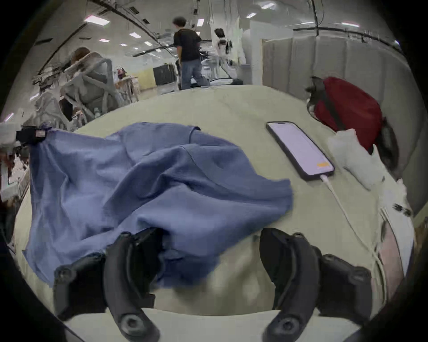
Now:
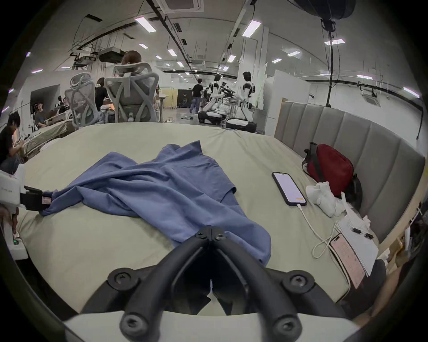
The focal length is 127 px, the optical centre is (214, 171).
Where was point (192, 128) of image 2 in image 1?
[160, 99]
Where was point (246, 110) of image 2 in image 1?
[227, 67]
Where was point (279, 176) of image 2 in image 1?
[278, 127]
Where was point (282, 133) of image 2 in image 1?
[272, 77]
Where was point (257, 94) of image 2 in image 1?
[236, 49]
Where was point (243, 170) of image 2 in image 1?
[216, 130]
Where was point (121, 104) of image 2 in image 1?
[84, 104]
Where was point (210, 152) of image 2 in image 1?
[170, 117]
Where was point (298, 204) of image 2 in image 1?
[322, 175]
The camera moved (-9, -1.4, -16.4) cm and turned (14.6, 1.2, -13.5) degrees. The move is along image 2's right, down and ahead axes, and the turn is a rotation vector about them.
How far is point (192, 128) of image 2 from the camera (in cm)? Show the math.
Match in image 1: (160, 99)
Lens distortion: too large to triangulate
Estimated depth ≈ 85.9 cm
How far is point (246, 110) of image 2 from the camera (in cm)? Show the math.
Match in image 1: (227, 67)
Lens distortion: too large to triangulate
Estimated depth ≈ 263.4 cm
